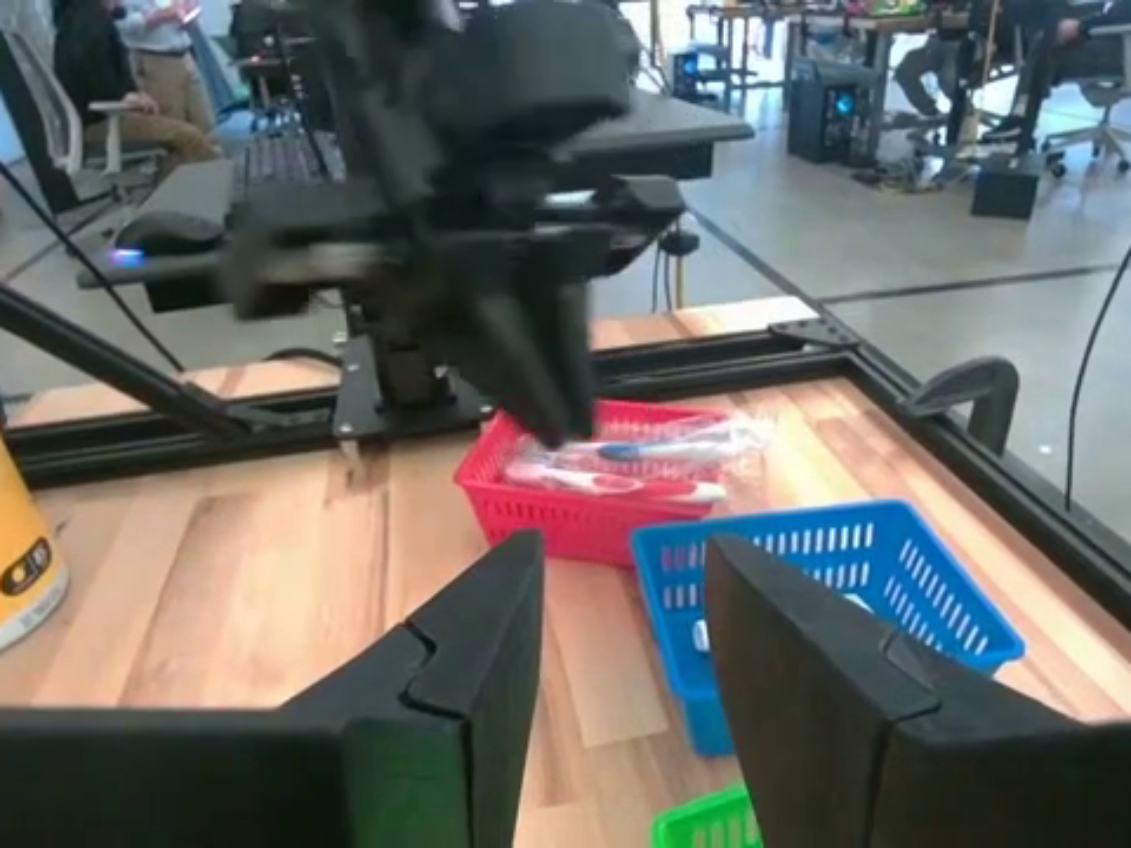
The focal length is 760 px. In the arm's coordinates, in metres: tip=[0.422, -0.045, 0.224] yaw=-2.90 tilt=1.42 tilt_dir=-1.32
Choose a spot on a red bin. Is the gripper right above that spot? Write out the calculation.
Red bin: pixel (609, 481)
Where the gripper would land: below the picture
Offset right in the picture ~ 0.005 m
Offset up in the picture ~ 0.290 m
Picture right, in the arm's axes = (cos(yaw), sin(yaw)) = (cos(-2.90), sin(-2.90)) = (-0.971, -0.239)
Picture up, in the arm's axes = (-sin(yaw), cos(yaw)) = (0.239, -0.971)
Move = offset right * picture right + offset up * picture up = 0.005 * (-0.971, -0.239) + 0.290 * (0.239, -0.971) = (0.064, -0.283) m
Goal = tip + move = (0.422, -0.045) + (0.064, -0.283) = (0.486, -0.328) m
Length of the move = sqrt(0.064**2 + (-0.283)**2) = 0.290 m
Lined up (within 0.02 m)? 0.290 >= 0.02, so no
